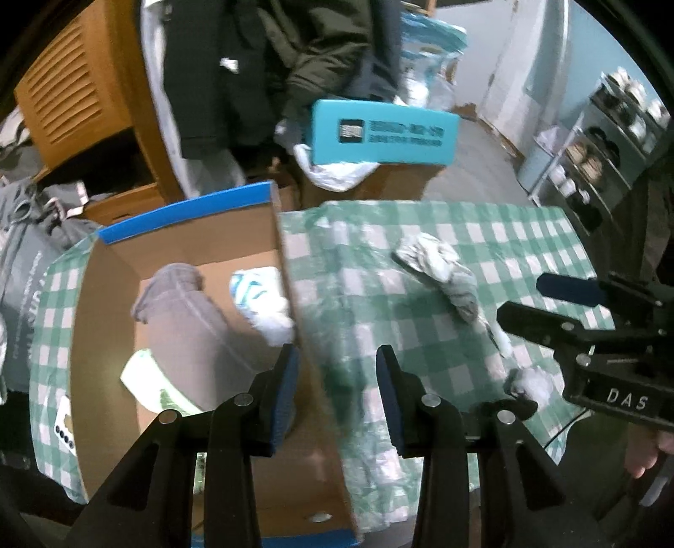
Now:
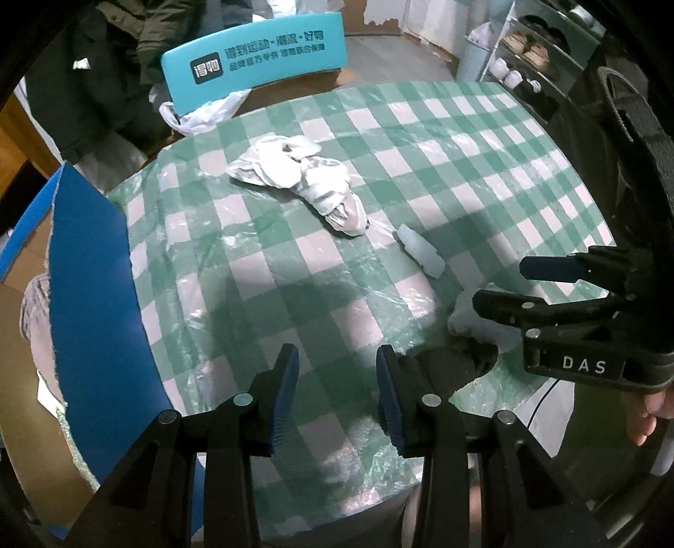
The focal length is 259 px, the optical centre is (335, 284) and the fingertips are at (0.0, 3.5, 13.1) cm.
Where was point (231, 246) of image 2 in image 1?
[393, 309]
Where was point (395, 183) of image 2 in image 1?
[490, 288]
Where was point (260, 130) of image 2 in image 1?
[409, 221]
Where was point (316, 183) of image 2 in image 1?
[458, 283]
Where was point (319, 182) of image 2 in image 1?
[461, 284]
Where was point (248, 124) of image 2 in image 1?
[402, 212]
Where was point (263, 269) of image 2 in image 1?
[413, 331]
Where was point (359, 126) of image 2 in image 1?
[473, 238]
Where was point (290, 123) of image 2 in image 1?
[430, 222]
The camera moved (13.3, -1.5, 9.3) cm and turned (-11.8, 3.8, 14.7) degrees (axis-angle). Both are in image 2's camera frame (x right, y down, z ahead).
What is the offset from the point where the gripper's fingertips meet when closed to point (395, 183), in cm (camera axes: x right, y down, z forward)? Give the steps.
In image 1: (490, 288)
Lens distortion: too large to triangulate
Estimated depth ≈ 24.7 cm
Right of the camera ≈ 6.1 cm
Down from the camera ≈ -10.4 cm
From the fingertips = (right, down, depth) − fingertips = (6.1, -10.4, 24.7) − (0.0, 3.5, 13.1) = (6.1, -13.9, 11.6) cm
Between the fingers? no
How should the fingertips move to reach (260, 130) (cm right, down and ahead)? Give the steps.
In image 1: (409, 221)
Lens distortion: too large to triangulate
Estimated depth ≈ 24.1 cm
Right of the camera ≈ -8.3 cm
Down from the camera ≈ -16.9 cm
From the fingertips = (right, down, depth) − fingertips = (-8.3, -16.9, 24.1) − (0.0, 3.5, 13.1) = (-8.3, -20.4, 11.0) cm
Between the fingers? no
